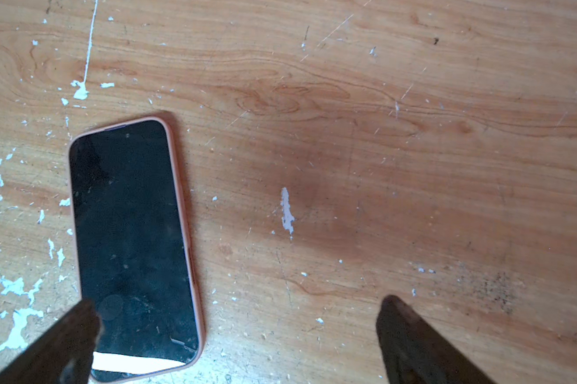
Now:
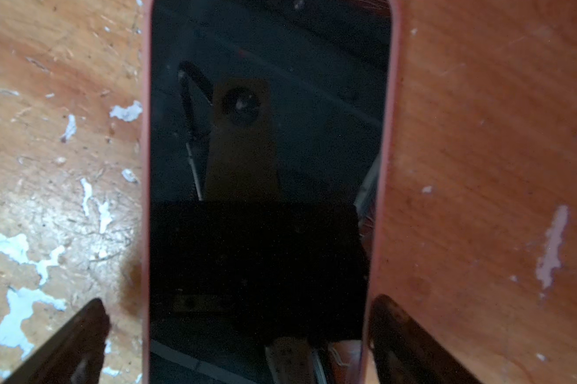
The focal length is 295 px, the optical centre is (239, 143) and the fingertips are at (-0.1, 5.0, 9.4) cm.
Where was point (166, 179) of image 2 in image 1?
[83, 227]
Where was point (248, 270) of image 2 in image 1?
[129, 262]
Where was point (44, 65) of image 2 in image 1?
[28, 190]
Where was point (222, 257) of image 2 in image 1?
[115, 259]
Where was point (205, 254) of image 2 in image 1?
[107, 259]
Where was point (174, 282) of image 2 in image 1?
[93, 281]
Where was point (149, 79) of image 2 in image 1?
[71, 183]
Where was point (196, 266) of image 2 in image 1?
[103, 266]
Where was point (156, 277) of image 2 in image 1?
[84, 281]
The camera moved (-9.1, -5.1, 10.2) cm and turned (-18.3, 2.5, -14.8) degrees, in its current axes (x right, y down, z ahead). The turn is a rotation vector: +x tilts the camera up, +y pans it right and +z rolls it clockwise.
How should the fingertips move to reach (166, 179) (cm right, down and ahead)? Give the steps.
Same point in image 1: (83, 227)
Lens distortion: small
Corrected for the turn = (83, 227) rotated by (18.3, -2.5, 14.8) degrees = (65, 88)
Disparity in x = 65 − 166 = -101 px
Pixels from centre = 65 − 239 = -174 px
Depth = (focal length × move right − pixels from centre × move ahead) / disparity = (295 × (-9.1) − (-174) × 10.2) / (-101) = (-2684.5 − (-1774.8)) / (-101) = -909.7 / (-101) = 9.0 cm
Right of the camera = (x − centre x) × depth / focal length = (166 − 239) × 9.0 / 295 = -2.2 cm
Down from the camera = (y − centre y) × depth / focal length = (179 − 143) × 9.0 / 295 = 1.1 cm
From the fingertips = (right, down, depth) − fingertips = (-2.2, 1.1, 9.0) − (-0.1, 5.0, 9.4) = (-2.1, -3.9, -0.4) cm
Between the fingers? no
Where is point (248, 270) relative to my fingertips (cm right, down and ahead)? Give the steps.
Same point in image 1: (129, 262)
Lens distortion: small
Corrected for the turn = (129, 262) rotated by (18.3, -2.5, 14.8) degrees = (107, 132)
Disparity in x = 107 − 248 = -141 px
Pixels from centre = 107 − 239 = -132 px
Depth = (focal length × move right − pixels from centre × move ahead) / disparity = (295 × (-9.1) − (-132) × 10.2) / (-141) = (-2684.5 − (-1346.4)) / (-141) = -1338.1 / (-141) = 9.5 cm
Right of the camera ≈ 0.3 cm
Down from the camera ≈ 3.8 cm
From the fingertips = (right, down, depth) − fingertips = (0.3, 3.8, 9.5) − (-0.1, 5.0, 9.4) = (0.4, -1.2, 0.1) cm
Between the fingers? maybe
